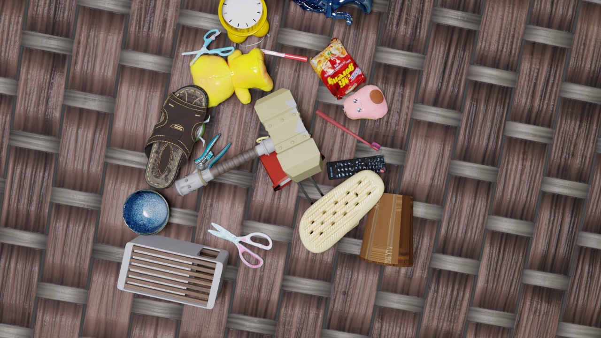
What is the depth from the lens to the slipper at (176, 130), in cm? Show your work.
Edges: (193, 85), (153, 187)
Physical size across the line of sight ≈ 26.0 cm
Size in pixels = √((193 - 153)² + (187 - 85)²) = 110 px
Focal length ≈ 430 px
Depth = focal length · physical size / size in pixels = 430 · 26.0 / 110 = 101.6 cm
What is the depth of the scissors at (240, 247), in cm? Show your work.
Edges: (212, 222), (268, 249)
Physical size across the line of sight ≈ 16.3 cm
Size in pixels = √((268 - 212)² + (249 - 222)²) = 62 px
Depth = focal length · physical size / size in pixels = 430 · 16.3 / 62 = 113.0 cm
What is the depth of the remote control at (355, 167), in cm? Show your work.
Edges: (327, 172), (385, 163)
Physical size across the line of sight ≈ 15.1 cm
Size in pixels = √((385 - 327)² + (172 - 163)²) = 59 px
Depth = focal length · physical size / size in pixels = 430 · 15.1 / 59 = 110.1 cm
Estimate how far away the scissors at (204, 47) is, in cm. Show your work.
Edges: (184, 55), (216, 28)
Physical size across the line of sight ≈ 9.9 cm
Size in pixels = √((216 - 184)² + (55 - 28)²) = 42 px
Depth = focal length · physical size / size in pixels = 430 · 9.9 / 42 = 101.4 cm
